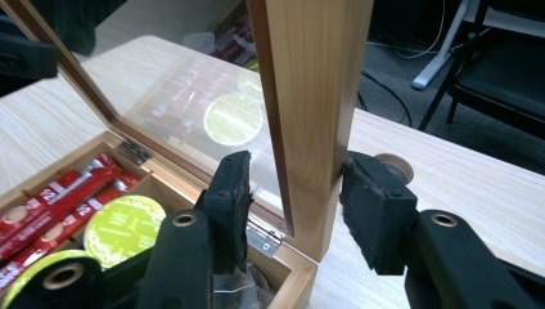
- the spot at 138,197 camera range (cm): 21.0
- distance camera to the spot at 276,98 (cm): 7.7
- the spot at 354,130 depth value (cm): 37.1
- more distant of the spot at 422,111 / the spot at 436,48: spot at 436,48
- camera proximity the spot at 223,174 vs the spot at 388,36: spot at 223,174
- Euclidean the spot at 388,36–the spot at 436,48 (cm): 32.4
